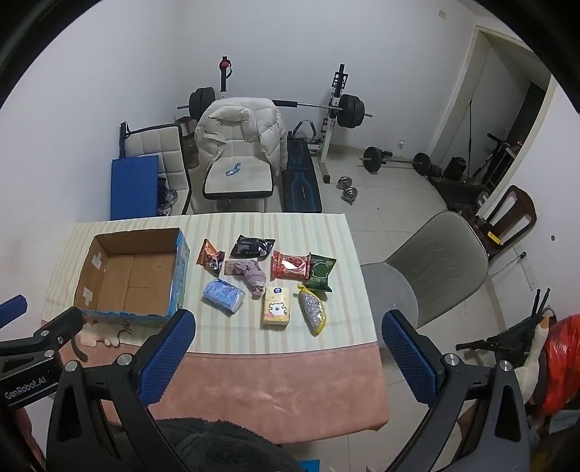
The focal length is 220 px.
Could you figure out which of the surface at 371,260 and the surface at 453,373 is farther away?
My answer is the surface at 371,260.

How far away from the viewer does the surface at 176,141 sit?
38.0 inches.

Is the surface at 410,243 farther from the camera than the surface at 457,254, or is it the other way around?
The surface at 410,243, it's more distant.

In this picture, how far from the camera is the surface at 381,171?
It's about 87.6 inches away.

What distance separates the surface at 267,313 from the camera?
That's 20.0 inches.

